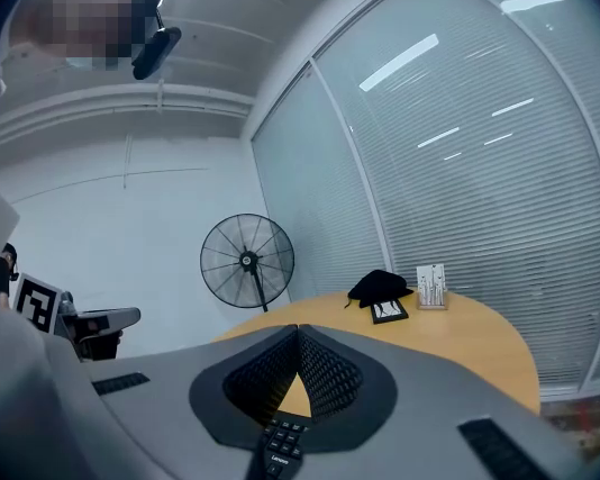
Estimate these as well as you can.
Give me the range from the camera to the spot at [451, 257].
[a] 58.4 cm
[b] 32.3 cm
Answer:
a
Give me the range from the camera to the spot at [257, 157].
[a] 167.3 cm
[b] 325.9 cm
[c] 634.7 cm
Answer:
a
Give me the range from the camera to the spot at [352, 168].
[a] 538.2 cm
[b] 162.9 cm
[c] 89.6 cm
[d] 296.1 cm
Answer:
c
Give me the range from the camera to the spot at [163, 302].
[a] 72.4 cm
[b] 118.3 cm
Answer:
b
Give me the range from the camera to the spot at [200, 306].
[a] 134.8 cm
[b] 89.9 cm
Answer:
a
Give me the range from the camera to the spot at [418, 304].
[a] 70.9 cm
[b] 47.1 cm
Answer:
b
